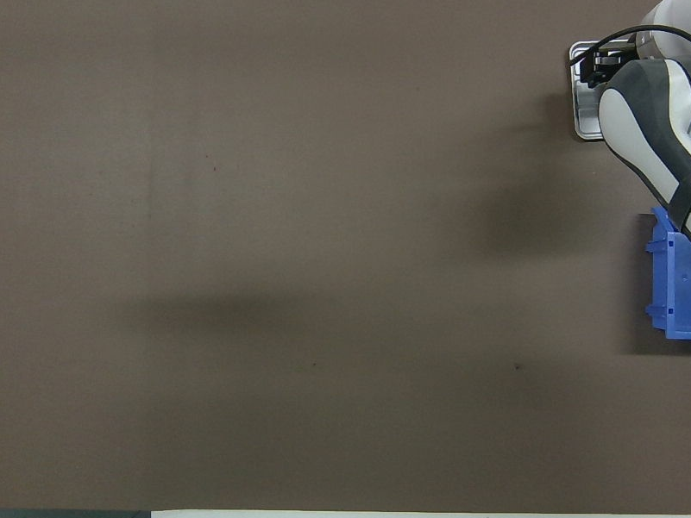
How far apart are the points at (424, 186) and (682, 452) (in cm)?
52.1
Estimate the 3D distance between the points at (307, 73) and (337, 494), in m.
0.603
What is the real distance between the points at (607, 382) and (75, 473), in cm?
75.1
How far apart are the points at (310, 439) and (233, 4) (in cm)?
64.3
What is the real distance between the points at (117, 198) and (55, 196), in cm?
9.0
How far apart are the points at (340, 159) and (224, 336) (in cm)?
30.2
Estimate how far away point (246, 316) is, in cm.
84.2
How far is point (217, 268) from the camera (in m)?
0.847
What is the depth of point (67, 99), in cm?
87.3
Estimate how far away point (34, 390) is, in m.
0.824
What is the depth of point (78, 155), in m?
0.852
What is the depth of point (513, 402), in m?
0.838
